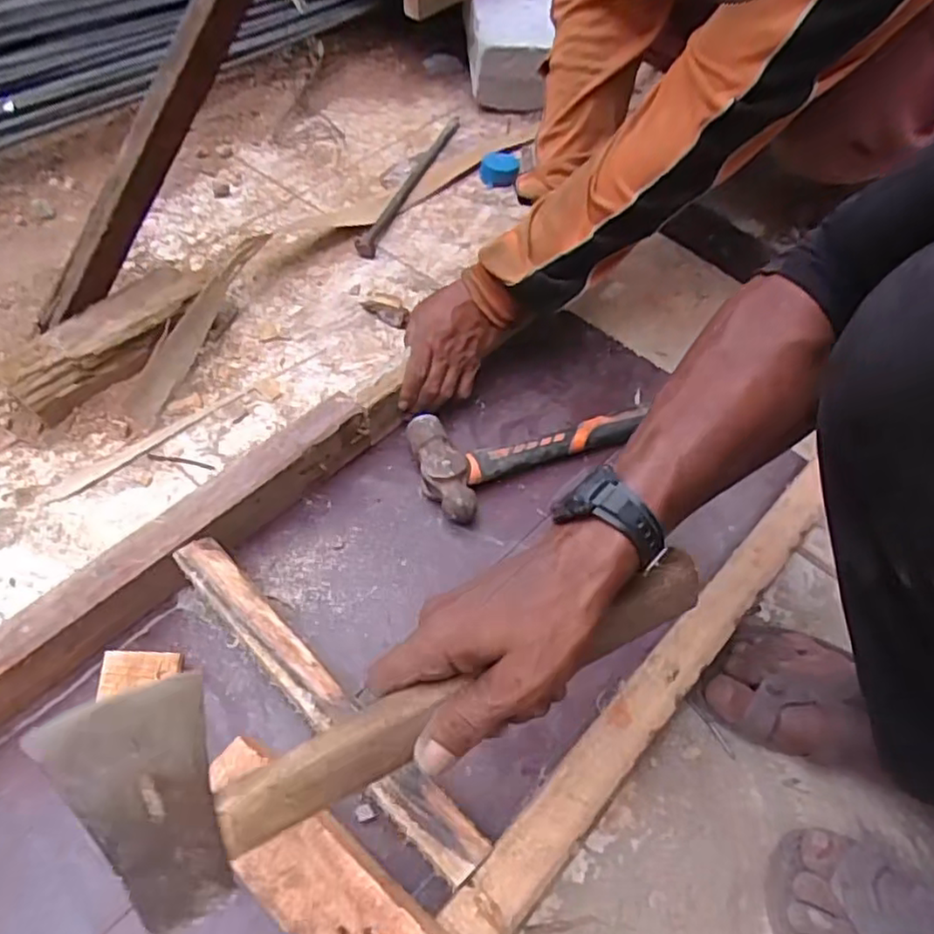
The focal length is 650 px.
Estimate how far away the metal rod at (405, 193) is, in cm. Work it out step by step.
Opposite edges: (452, 119), (361, 258)
Physical size ≈ 24.1 cm
Size in the image = √((452 - 361)² + (258 - 119)²) = 166 px
Distance = focal length × physical size / size in the image = 650 × 24.1 / 166 = 94.4 cm
